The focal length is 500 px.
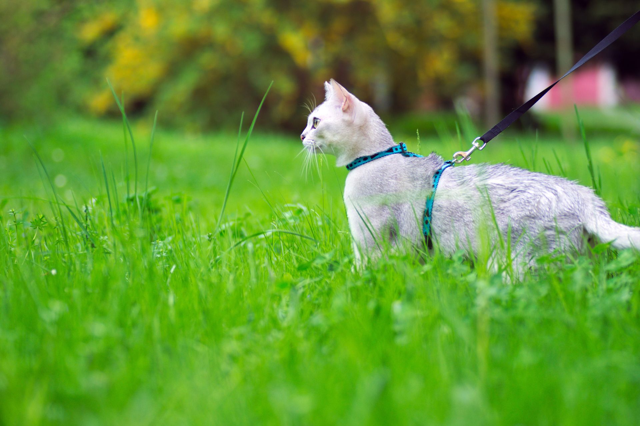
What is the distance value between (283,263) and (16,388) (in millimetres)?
1263

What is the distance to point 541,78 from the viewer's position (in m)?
35.3

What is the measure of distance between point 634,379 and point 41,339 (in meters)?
1.80

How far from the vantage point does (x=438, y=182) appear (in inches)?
95.5

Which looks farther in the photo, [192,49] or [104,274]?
[192,49]

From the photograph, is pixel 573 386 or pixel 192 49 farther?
pixel 192 49

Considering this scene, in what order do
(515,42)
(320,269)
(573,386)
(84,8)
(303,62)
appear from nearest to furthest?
(573,386), (320,269), (84,8), (303,62), (515,42)

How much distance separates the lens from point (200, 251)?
2.44 meters

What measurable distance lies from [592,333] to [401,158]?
49.5 inches

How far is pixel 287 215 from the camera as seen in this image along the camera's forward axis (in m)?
2.81

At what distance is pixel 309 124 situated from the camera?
9.12 feet

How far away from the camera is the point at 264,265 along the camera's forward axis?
2.24 meters

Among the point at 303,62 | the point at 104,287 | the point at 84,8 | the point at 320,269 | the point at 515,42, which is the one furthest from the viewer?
the point at 515,42

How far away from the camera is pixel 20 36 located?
310 inches

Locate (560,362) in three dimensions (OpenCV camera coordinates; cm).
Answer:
(72, 44, 147)

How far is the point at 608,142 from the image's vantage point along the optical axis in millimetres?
13711

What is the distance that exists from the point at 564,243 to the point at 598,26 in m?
21.9

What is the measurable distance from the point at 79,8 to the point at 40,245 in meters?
7.43

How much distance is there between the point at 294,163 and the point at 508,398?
6.86 m

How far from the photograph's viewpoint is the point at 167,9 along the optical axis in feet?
45.1

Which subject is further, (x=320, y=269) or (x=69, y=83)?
(x=69, y=83)

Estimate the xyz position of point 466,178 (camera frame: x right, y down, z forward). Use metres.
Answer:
(0.71, -0.17, 2.41)

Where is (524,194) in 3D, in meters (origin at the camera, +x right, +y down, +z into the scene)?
(0.91, -0.08, 2.21)
